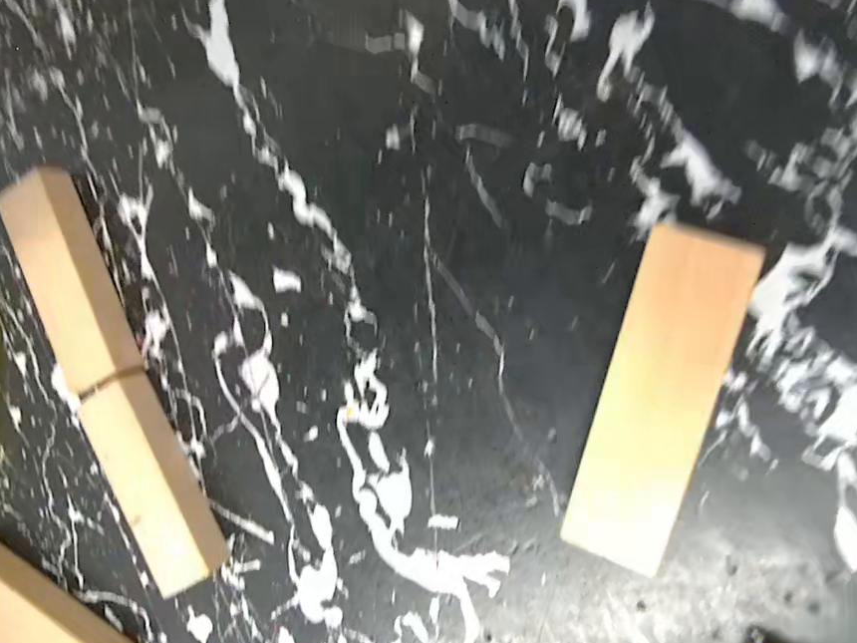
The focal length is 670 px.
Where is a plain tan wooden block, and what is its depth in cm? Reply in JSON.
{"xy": [695, 283], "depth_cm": 17.8}
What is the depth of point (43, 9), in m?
0.26
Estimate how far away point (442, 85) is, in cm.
20.9
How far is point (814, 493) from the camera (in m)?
0.19
